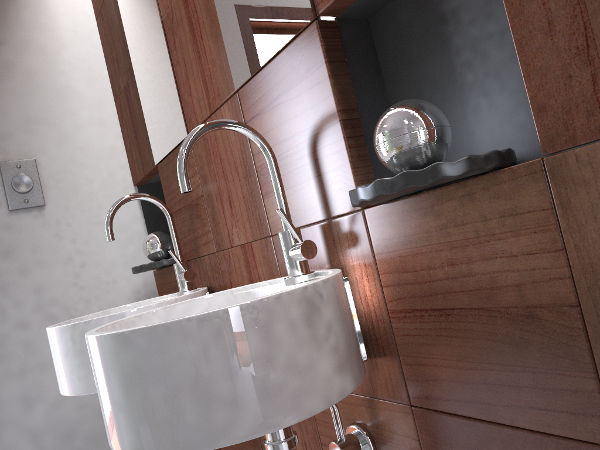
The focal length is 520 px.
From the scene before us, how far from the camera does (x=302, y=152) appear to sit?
94 centimetres

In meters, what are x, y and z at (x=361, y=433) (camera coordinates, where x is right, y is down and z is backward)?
(0.11, 0.37, -0.93)

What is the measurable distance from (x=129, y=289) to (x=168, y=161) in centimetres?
56

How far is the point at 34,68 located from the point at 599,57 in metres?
1.82

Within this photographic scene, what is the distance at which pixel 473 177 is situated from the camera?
0.64 m

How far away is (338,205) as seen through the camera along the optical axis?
88 cm

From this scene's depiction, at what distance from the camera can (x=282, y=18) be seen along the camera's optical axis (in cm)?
91

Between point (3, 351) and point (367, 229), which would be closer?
point (367, 229)

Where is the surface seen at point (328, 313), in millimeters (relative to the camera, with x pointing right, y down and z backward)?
(40, 124, -730)

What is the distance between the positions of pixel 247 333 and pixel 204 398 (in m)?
0.09

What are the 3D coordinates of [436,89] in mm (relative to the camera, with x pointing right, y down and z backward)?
(213, -210, -808)

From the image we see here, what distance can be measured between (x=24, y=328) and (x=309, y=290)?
1.33 metres

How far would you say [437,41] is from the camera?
79 centimetres

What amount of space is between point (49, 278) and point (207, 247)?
2.18ft

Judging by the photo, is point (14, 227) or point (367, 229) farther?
point (14, 227)

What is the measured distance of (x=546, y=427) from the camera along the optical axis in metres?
0.62

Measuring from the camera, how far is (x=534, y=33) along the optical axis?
0.54m

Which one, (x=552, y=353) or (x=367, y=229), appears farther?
(x=367, y=229)

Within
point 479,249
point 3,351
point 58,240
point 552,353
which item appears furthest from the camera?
point 58,240

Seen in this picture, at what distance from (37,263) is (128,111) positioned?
1.94 feet

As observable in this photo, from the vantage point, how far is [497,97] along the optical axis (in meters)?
0.72

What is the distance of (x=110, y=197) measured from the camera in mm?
1862

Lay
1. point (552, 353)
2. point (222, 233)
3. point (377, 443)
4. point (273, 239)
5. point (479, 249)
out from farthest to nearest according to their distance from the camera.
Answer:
point (222, 233) → point (273, 239) → point (377, 443) → point (479, 249) → point (552, 353)
